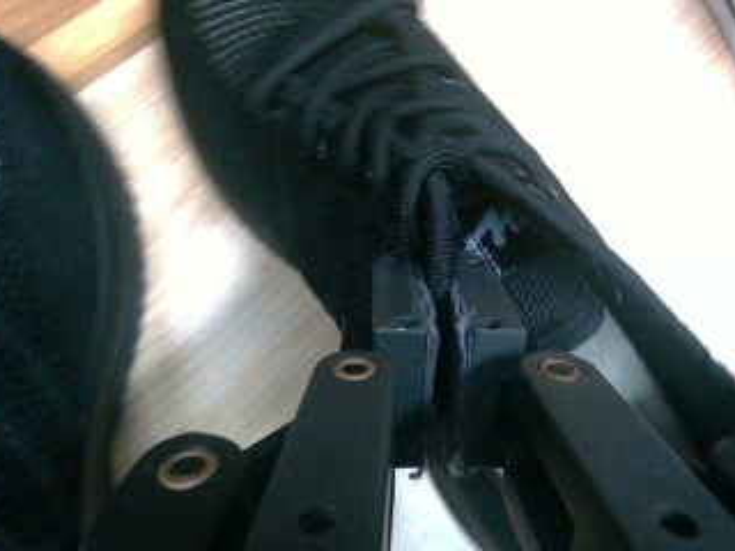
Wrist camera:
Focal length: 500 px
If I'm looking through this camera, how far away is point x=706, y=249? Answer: 8.2 inches.
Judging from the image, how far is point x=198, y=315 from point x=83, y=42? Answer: 4.7 inches.
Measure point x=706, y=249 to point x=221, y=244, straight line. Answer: 8.0 inches.
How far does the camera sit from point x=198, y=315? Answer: 7.6 inches.
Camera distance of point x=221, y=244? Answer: 7.8 inches.
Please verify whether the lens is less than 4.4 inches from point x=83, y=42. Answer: No.
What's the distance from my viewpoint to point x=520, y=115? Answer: 8.5 inches.
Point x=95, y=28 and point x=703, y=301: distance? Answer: 10.8 inches.
